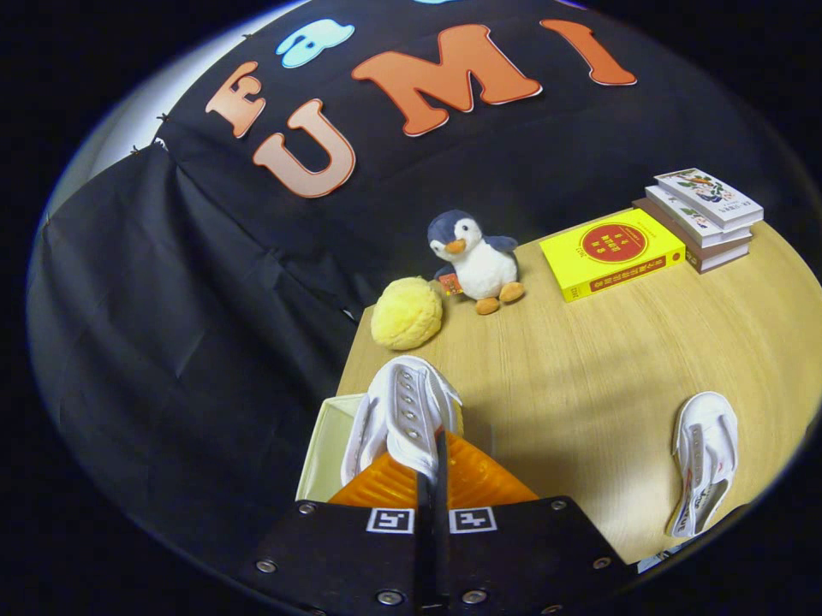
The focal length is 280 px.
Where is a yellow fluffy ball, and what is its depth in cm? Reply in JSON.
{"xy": [407, 313], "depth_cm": 54.2}
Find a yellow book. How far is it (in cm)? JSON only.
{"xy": [610, 252], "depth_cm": 43.8}
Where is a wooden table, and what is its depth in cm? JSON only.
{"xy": [602, 368], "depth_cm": 35.2}
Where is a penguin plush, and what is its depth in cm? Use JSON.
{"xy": [473, 261], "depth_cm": 51.6}
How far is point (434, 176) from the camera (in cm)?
64.0
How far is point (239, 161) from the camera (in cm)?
60.9
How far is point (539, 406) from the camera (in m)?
0.369
